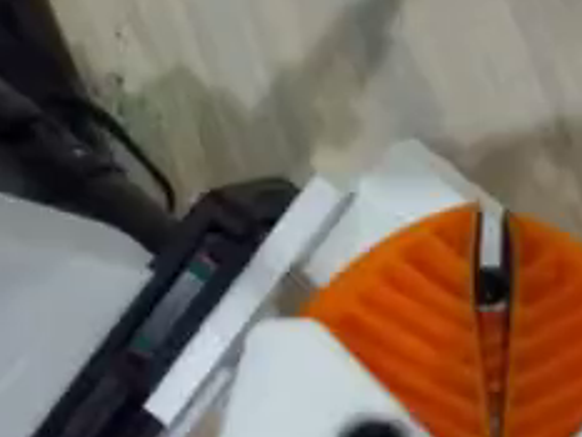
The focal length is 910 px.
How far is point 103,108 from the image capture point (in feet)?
1.459

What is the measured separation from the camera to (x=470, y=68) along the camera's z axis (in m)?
0.394

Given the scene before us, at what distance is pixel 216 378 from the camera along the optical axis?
233mm

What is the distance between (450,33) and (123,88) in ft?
0.505

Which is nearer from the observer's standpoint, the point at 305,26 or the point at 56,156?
the point at 56,156

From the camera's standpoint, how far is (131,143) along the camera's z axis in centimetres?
44.0

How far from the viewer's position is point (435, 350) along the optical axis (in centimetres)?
13.4

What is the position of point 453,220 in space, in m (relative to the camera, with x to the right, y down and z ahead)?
(0.029, 0.000, 0.163)

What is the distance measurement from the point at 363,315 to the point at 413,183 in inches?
3.25

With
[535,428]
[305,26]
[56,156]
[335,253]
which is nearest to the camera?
[535,428]

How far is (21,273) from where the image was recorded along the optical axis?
20.8 cm

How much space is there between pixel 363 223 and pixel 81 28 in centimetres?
27.0

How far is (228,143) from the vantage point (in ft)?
1.413

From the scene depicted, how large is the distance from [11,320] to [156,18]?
0.251 metres

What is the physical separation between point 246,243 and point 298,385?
97mm

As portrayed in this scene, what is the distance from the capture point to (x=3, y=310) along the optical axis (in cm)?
21.1

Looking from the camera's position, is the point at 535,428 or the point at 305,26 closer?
the point at 535,428

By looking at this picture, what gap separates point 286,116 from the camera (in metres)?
0.422

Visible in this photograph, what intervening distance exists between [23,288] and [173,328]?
0.034 meters

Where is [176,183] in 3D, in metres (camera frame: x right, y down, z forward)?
(-0.051, -0.016, 0.441)

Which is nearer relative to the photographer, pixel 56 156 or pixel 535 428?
pixel 535 428

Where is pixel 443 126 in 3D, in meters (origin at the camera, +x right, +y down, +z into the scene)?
(0.067, -0.041, 0.400)

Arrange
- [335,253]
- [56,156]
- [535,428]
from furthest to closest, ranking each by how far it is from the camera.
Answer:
[56,156], [335,253], [535,428]
